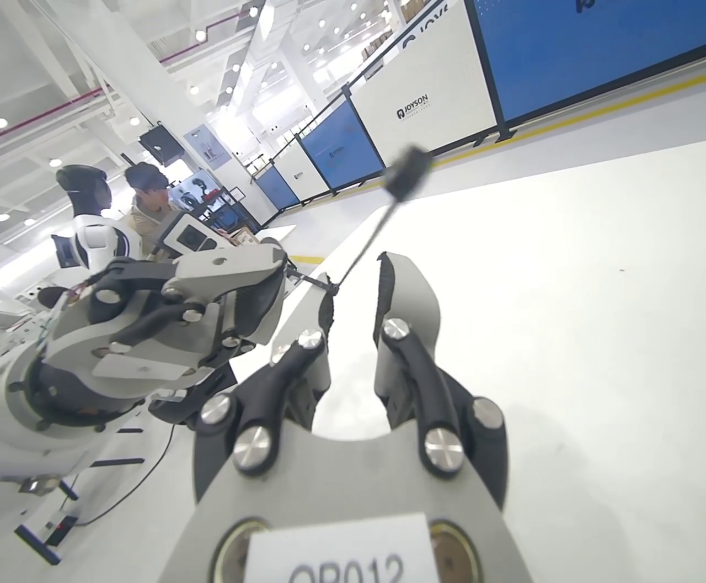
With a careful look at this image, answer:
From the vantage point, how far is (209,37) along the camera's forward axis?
12.538 ft

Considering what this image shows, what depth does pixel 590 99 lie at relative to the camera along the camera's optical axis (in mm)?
1582

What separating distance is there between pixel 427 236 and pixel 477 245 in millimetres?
112

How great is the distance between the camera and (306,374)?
0.272 feet

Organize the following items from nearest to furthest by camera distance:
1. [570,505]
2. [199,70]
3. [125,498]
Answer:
[570,505], [125,498], [199,70]

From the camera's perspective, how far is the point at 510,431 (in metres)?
0.200

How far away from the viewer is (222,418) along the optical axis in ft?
0.224

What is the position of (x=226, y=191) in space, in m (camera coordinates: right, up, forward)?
(-1.823, 1.090, 3.227)

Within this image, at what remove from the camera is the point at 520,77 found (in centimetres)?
163.4

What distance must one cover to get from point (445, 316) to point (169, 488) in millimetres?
1902

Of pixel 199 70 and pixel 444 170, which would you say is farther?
pixel 199 70

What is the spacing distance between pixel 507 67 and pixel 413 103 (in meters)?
0.675

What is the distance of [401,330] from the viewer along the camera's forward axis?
9.0cm

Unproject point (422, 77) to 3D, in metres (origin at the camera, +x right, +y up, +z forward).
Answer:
(0.441, 1.506, 1.871)

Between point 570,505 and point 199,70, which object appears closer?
point 570,505

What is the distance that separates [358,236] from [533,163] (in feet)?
4.907

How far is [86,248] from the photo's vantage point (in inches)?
39.62

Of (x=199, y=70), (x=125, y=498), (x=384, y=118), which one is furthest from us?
(x=199, y=70)

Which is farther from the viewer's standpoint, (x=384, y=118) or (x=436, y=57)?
(x=384, y=118)

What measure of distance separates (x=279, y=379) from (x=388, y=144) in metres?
2.717

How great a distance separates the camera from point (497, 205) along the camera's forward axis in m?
0.430

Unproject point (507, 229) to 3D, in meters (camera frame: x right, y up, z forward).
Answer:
(0.216, 0.068, 0.372)

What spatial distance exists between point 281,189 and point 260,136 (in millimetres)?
1626
